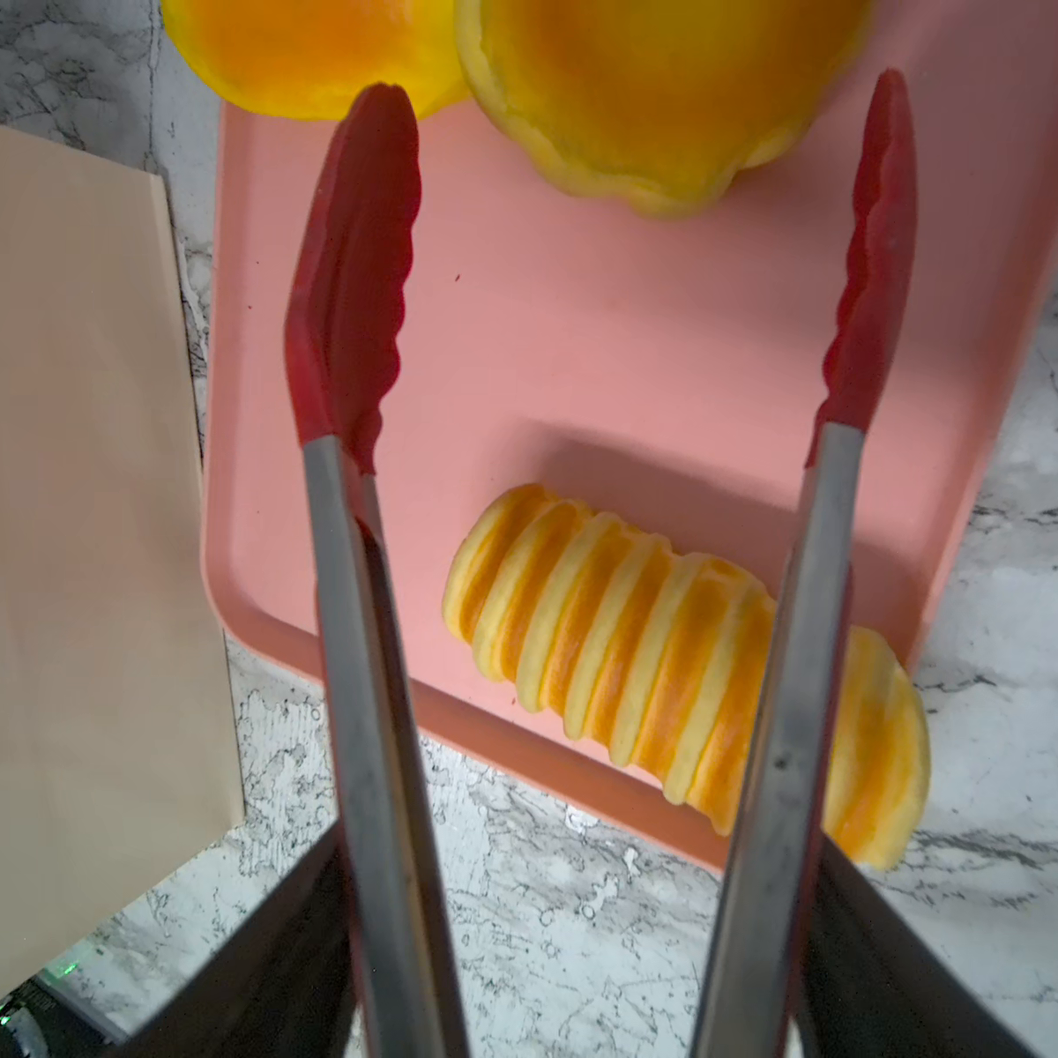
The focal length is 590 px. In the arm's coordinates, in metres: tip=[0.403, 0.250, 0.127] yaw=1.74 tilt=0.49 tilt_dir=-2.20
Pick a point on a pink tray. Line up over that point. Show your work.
Pink tray: at (616, 343)
Spot straight below the gripper: (658, 684)
Gap right in the picture ≈ -0.023 m
Gap up in the picture ≈ 0.087 m
Picture right, in the arm's axes = (cos(yaw), sin(yaw)) = (cos(1.74), sin(1.74)) = (-0.168, 0.986)
Picture up, in the arm's axes = (-sin(yaw), cos(yaw)) = (-0.986, -0.168)
Move = gap right × picture right + gap up × picture up = -0.023 × (-0.168, 0.986) + 0.087 × (-0.986, -0.168) = (-0.082, -0.037) m
New position = tip + move = (0.403, 0.250) + (-0.082, -0.037) = (0.321, 0.213) m
Distance to move = √((-0.082)² + (-0.037)²) = 0.090 m
Lined up to begin with (within 0.02 m)? 0.090 ≥ 0.02, so no
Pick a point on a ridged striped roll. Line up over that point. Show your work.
Ridged striped roll: at (622, 629)
Spot straight below the gripper: (658, 684)
Gap right in the picture ≈ -0.010 m
Gap up in the picture ≈ 0.011 m
Picture right, in the arm's axes = (cos(yaw), sin(yaw)) = (cos(1.74), sin(1.74)) = (-0.168, 0.986)
Picture up, in the arm's axes = (-sin(yaw), cos(yaw)) = (-0.986, -0.168)
Move = gap right × picture right + gap up × picture up = -0.010 × (-0.168, 0.986) + 0.011 × (-0.986, -0.168) = (-0.009, -0.012) m
New position = tip + move = (0.403, 0.250) + (-0.009, -0.012) = (0.394, 0.238) m
Distance to move = √((-0.009)² + (-0.012)²) = 0.015 m
Lined up to begin with (within 0.02 m)? 0.015 < 0.02, so yes
